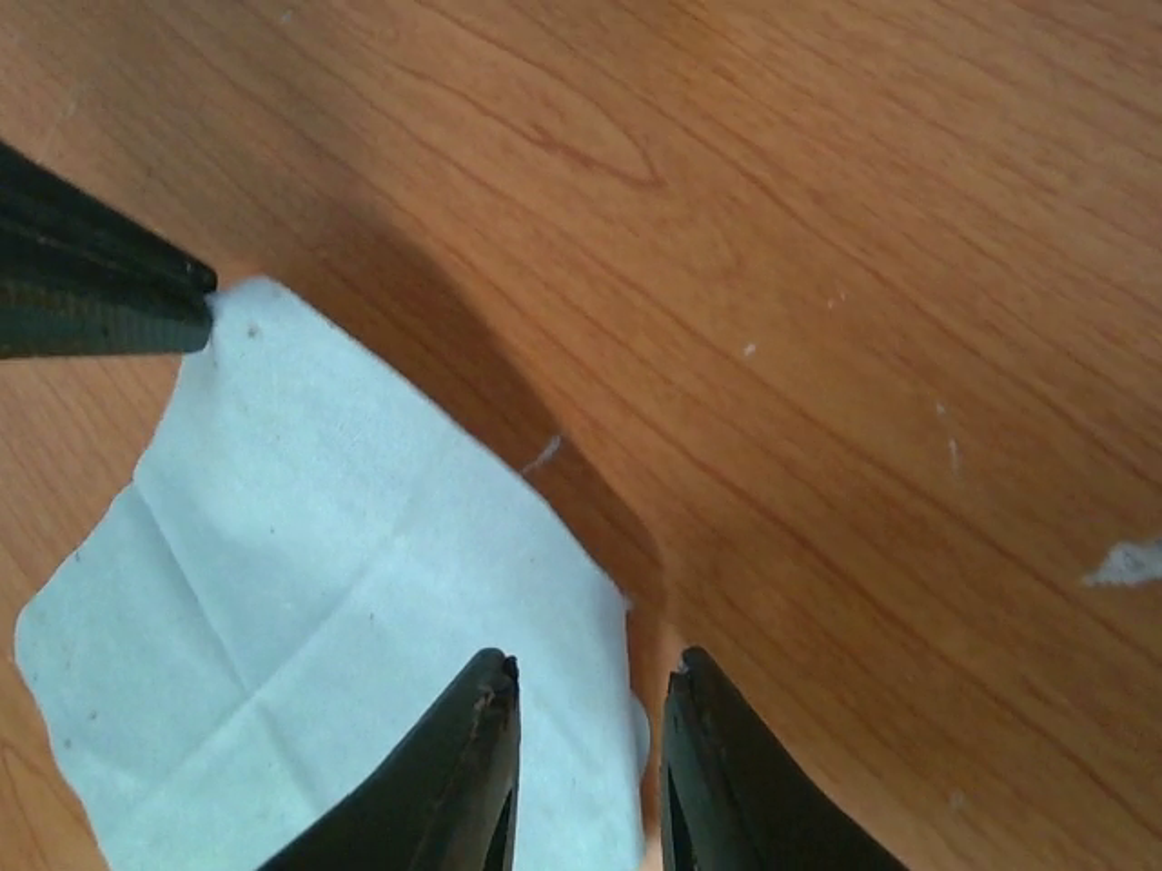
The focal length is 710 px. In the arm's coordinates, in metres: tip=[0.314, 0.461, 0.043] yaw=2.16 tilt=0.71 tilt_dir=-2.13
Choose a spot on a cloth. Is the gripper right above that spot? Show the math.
Cloth: at (313, 548)
Going straight down, the gripper lands at: (652, 643)
Gap right in the image ~ -0.072 m
Gap up in the image ~ 0.017 m
Image right, in the arm's axes = (cos(yaw), sin(yaw)) = (cos(2.16), sin(2.16)) = (-0.556, 0.831)
Image up, in the arm's axes = (-sin(yaw), cos(yaw)) = (-0.831, -0.556)
Move = gap right * image right + gap up * image up = -0.072 * (-0.556, 0.831) + 0.017 * (-0.831, -0.556) = (0.026, -0.069) m
Target = tip + move = (0.314, 0.461) + (0.026, -0.069) = (0.340, 0.392) m
Distance to move = sqrt(0.026**2 + (-0.069)**2) = 0.074 m
Lined up (within 0.02 m)? 0.074 >= 0.02, so no
